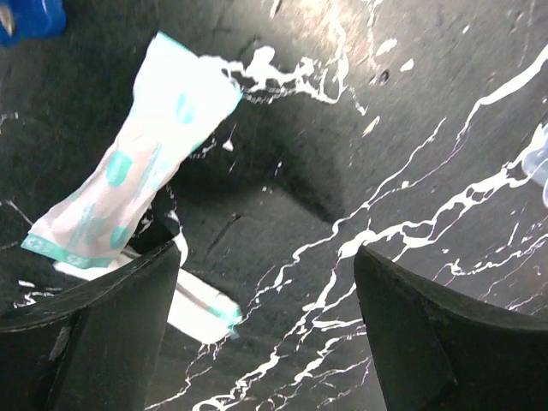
What's the range from the camera to the white-and-teal sachet near 138,180?
A: 7.6 centimeters
B: 11.1 centimeters
=> B: 11.1 centimeters
What's the range from the camera to the point at 282,245?
A: 16.0 centimeters
B: 3.6 centimeters
C: 1.7 centimeters
D: 7.6 centimeters
=> A: 16.0 centimeters
Find the depth of the point at 181,308.
A: 17.0 centimeters
B: 36.6 centimeters
=> A: 17.0 centimeters
Depth-wise, the point at 294,311 or the point at 508,45: which comes first?
A: the point at 294,311
B: the point at 508,45
=> B: the point at 508,45
how far is it the point at 508,45 to the white-and-teal sachet near 138,180
A: 33.8 centimeters
B: 21.9 centimeters
C: 52.3 centimeters
D: 14.2 centimeters
=> D: 14.2 centimeters
Range to the point at 360,220?
A: 8.6 centimeters
B: 16.0 centimeters
=> B: 16.0 centimeters
What's the camera depth reading for the point at 94,56?
A: 5.4 centimeters
B: 10.0 centimeters
=> B: 10.0 centimeters
